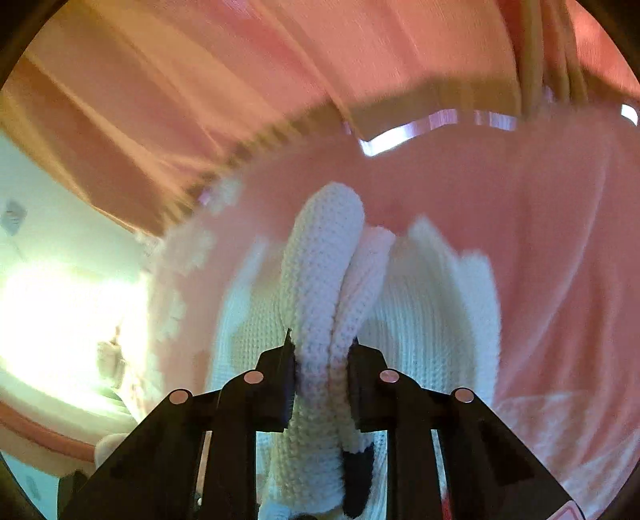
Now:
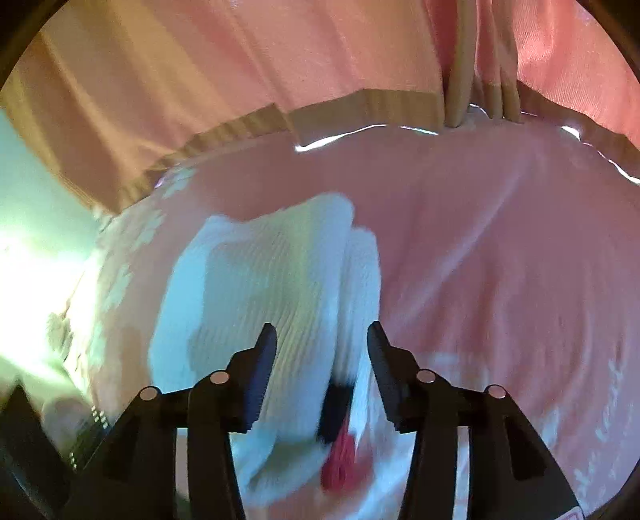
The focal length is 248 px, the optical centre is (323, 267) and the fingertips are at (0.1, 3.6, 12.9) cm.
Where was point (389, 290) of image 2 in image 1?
[510, 326]
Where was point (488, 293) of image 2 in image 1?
[595, 316]
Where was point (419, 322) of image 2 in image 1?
[536, 362]
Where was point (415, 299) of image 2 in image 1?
[534, 334]
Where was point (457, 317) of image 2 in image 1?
[570, 349]
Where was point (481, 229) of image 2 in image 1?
[585, 238]
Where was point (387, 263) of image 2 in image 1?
[501, 290]
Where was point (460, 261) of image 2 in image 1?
[572, 281]
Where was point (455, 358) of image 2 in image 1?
[566, 396]
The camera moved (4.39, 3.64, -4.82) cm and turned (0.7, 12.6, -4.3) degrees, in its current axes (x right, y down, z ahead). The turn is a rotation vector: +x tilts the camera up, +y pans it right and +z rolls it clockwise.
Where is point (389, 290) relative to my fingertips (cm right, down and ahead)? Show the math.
Match in image 1: (510, 326)
Lens distortion: too large to triangulate
Depth by eye ~ 23.5 cm
Right of the camera ~ 6.5 cm
Down from the camera ~ 2.3 cm
From the fingertips = (right, down, depth) - fingertips = (6.5, 2.3, 23.5) - (0.1, 3.6, 12.9) = (6.4, -1.3, 10.6) cm
Between the fingers? no
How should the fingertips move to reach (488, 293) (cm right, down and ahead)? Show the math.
Match in image 1: (595, 316)
Lens distortion: too large to triangulate
Depth by eye ~ 20.2 cm
Right of the camera ~ 16.1 cm
Down from the camera ~ 2.5 cm
From the fingertips = (right, down, depth) - fingertips = (16.1, 2.5, 20.2) - (0.1, 3.6, 12.9) = (16.0, -1.1, 7.3) cm
Between the fingers? no
